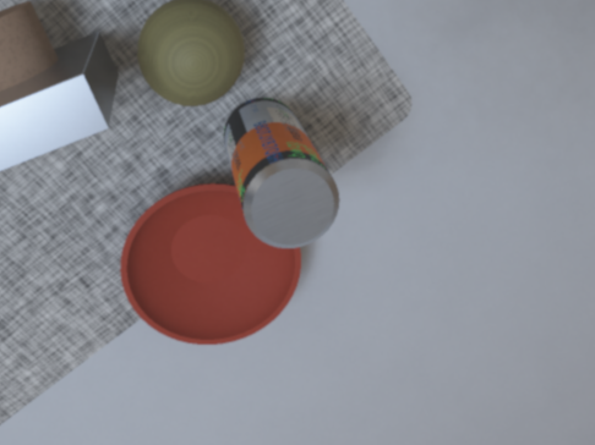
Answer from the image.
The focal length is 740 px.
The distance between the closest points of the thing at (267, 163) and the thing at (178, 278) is 6 millimeters.
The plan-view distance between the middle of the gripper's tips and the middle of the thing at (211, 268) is 146 millimeters.
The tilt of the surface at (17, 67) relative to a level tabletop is 22 deg.
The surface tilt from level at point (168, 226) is 32 deg.
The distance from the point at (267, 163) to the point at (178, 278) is 185 millimeters.
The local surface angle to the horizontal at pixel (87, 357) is 4 deg.
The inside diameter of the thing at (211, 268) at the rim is 119 millimeters.
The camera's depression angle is 63 deg.
